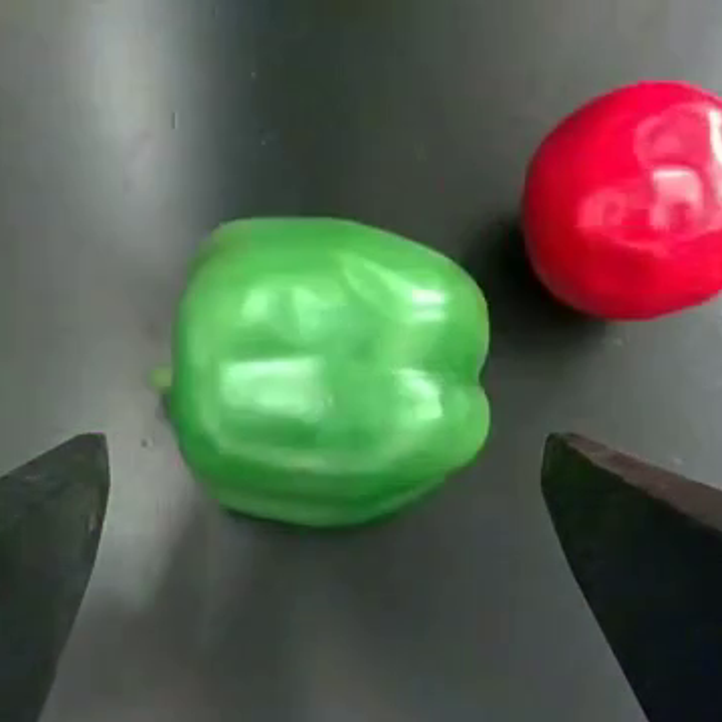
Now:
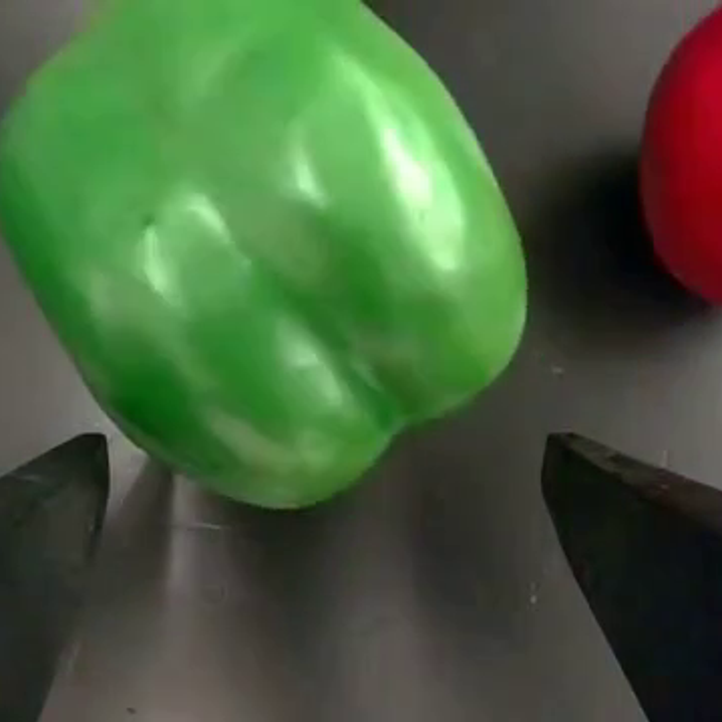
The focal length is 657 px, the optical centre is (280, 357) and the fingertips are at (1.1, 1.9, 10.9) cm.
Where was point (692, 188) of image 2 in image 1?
[551, 235]
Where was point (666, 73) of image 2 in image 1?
[531, 166]
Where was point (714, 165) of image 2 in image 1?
[563, 223]
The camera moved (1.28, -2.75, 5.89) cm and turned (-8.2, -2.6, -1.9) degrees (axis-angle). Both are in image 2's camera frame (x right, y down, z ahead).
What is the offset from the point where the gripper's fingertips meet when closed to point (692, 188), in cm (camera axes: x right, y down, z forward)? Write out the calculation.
Same point in image 1: (551, 235)
Lens distortion: small
With the camera's turn undone = (551, 235) rotated by (8.2, 2.6, 1.9) degrees = (603, 141)
Parallax in x = 603 - 692 = -89 px
Pixels from centre = 603 - 280 = 323 px
Depth = (focal length * move right - pixels from centre * move ahead) / parallax = (657 * 1.28 - 323 * 5.89) / (-89) = (840.96 - 1902.47) / (-89) = -1061.51 / (-89) = 11.9 cm
Right of the camera = (x - centre x) * depth / focal length = (692 - 280) * 11.9 / 657 = 7.5 cm
Down from the camera = (y - centre y) * depth / focal length = (188 - 357) * 11.9 / 657 = -3.1 cm
Offset = (right, down, depth) - fingertips = (7.5, -3.1, 11.9) - (1.1, 1.9, 10.9) = (6.4, -5.0, 1.0) cm
Would the fingertips close on that exact spot? no
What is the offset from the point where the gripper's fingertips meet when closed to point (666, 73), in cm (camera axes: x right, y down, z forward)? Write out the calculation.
Same point in image 1: (531, 166)
Lens distortion: small
With the camera's turn undone = (531, 166) rotated by (8.2, 2.6, 1.9) degrees = (589, 64)
Parallax in x = 589 - 666 = -77 px
Pixels from centre = 589 - 280 = 309 px
Depth = (focal length * move right - pixels from centre * move ahead) / parallax = (657 * 1.28 - 309 * 5.89) / (-77) = (840.96 - 1820.01) / (-77) = -979.05 / (-77) = 12.7 cm
Right of the camera ~ 7.6 cm
Down from the camera ~ -5.6 cm
Offset = (right, down, depth) - fingertips = (7.6, -5.6, 12.7) - (1.1, 1.9, 10.9) = (6.5, -7.5, 1.8) cm
Would the fingertips close on that exact spot? no
